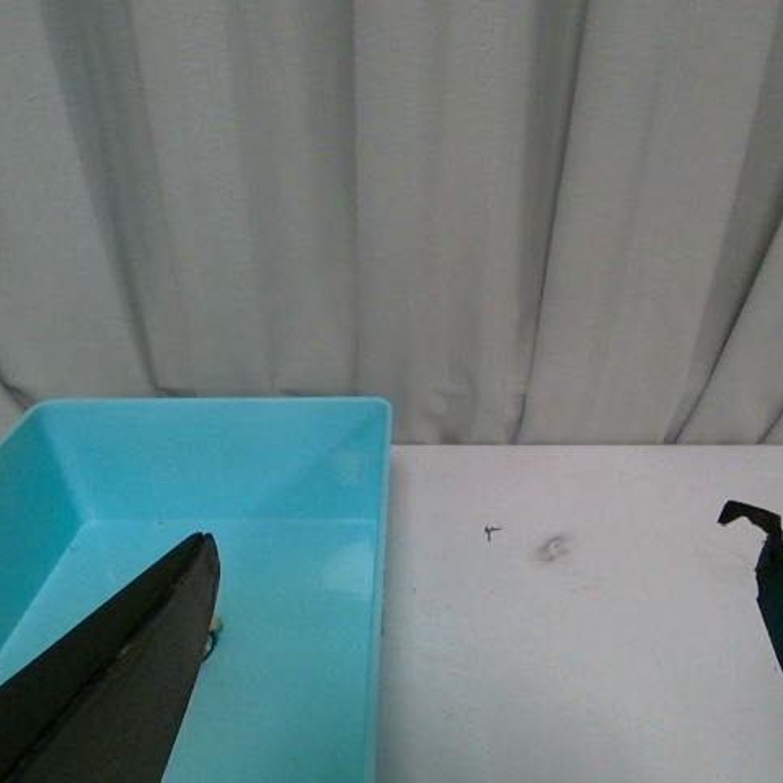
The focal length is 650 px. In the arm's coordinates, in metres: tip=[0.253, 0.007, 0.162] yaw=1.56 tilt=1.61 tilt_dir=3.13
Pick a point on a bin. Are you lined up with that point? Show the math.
Bin: pixel (304, 491)
Where the gripper would land if lowered straight down: below the picture
Offset right in the picture ~ -0.085 m
Offset up in the picture ~ 0.309 m
Picture right, in the arm's axes = (cos(yaw), sin(yaw)) = (cos(1.56), sin(1.56)) = (0.011, 1.000)
Picture up, in the arm's axes = (-sin(yaw), cos(yaw)) = (-1.000, 0.011)
Move = offset right * picture right + offset up * picture up = -0.085 * (0.011, 1.000) + 0.309 * (-1.000, 0.011) = (-0.310, -0.082) m
Target = tip + move = (0.253, 0.007) + (-0.310, -0.082) = (-0.057, -0.075) m
Distance to move = sqrt((-0.310)**2 + (-0.082)**2) = 0.321 m
Lined up (within 0.02 m)? 0.321 >= 0.02, so no
